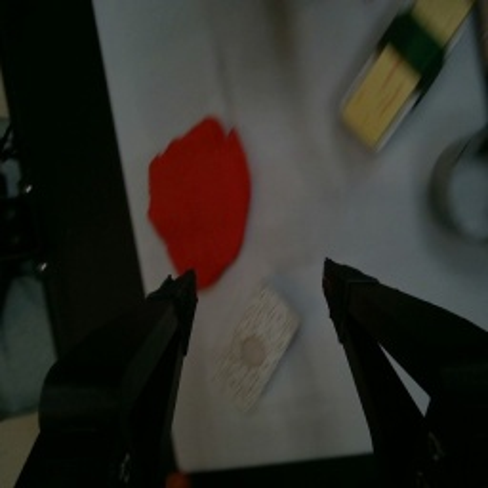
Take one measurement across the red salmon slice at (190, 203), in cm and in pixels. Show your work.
True size ≈ 8.5 cm
Edges: (149, 203), (248, 203)
Size in the image = 248 − 149 = 99 px
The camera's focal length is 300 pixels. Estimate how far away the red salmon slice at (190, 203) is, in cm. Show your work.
Distance from the camera = focal length × true size ÷ size in the image = 300 × 8.5 ÷ 99 = 25.8 cm
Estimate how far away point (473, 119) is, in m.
0.229
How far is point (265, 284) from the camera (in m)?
0.244
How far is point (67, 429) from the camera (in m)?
0.071
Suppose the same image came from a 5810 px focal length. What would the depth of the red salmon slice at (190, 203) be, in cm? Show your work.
Distance from the camera = focal length × true size ÷ size in the image = 5810 × 8.5 ÷ 99 = 498.8 cm
